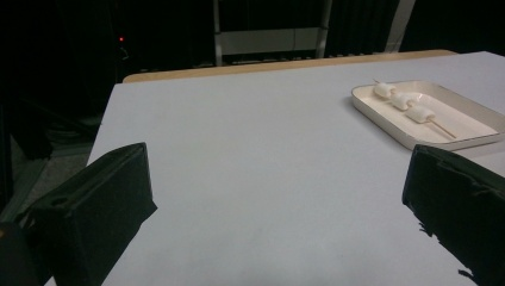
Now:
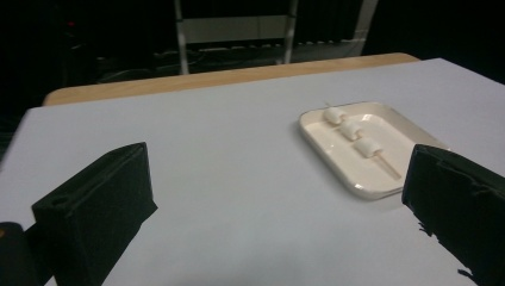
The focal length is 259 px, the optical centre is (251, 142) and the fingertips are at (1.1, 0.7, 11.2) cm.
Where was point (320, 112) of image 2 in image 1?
[371, 88]
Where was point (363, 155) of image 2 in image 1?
[416, 121]
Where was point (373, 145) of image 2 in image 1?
[425, 111]
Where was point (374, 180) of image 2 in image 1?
[429, 140]
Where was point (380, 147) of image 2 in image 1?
[432, 113]
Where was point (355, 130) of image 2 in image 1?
[406, 100]
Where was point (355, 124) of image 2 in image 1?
[405, 96]
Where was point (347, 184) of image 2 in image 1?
[404, 138]
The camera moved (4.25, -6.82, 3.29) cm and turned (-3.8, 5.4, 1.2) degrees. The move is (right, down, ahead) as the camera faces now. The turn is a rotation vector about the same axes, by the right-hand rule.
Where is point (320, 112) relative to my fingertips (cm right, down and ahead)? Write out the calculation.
Same point in image 1: (371, 88)
Lens distortion: small
Without the rotation = (371, 88) rotated by (3.8, -5.4, -1.2) degrees = (343, 70)
Disparity in y = 70 - 112 = -42 px
Pixels from centre = 70 - 142 = -72 px
Depth = (focal length * move down - pixels from centre * move ahead) / disparity = (259 * (-6.82) - (-72) * 3.29) / (-42) = (-1766.38 - (-236.88)) / (-42) = -1529.5 / (-42) = 36.4 cm
Right of the camera = (x - centre x) * depth / focal length = (320 - 251) * 36.4 / 259 = 9.7 cm
Down from the camera = (y - centre y) * depth / focal length = (112 - 142) * 36.4 / 259 = -4.2 cm
From the fingertips = (right, down, depth) - fingertips = (9.7, -4.2, 36.4) - (1.1, 0.7, 11.2) = (8.6, -4.9, 25.2) cm
Would the fingertips close on that exact spot? no
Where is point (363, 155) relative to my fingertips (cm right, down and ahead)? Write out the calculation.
Same point in image 1: (416, 121)
Lens distortion: small
Without the rotation = (416, 121) rotated by (3.8, -5.4, -1.2) degrees = (384, 102)
Disparity in y = 102 - 155 = -53 px
Pixels from centre = 102 - 142 = -40 px
Depth = (focal length * move down - pixels from centre * move ahead) / disparity = (259 * (-6.82) - (-40) * 3.29) / (-53) = (-1766.38 - (-131.6)) / (-53) = -1634.78 / (-53) = 30.8 cm
Right of the camera = (x - centre x) * depth / focal length = (363 - 251) * 30.8 / 259 = 13.3 cm
Down from the camera = (y - centre y) * depth / focal length = (155 - 142) * 30.8 / 259 = 1.5 cm
From the fingertips = (right, down, depth) - fingertips = (13.3, 1.5, 30.8) - (1.1, 0.7, 11.2) = (12.2, 0.8, 19.6) cm
Would the fingertips close on that exact spot? no
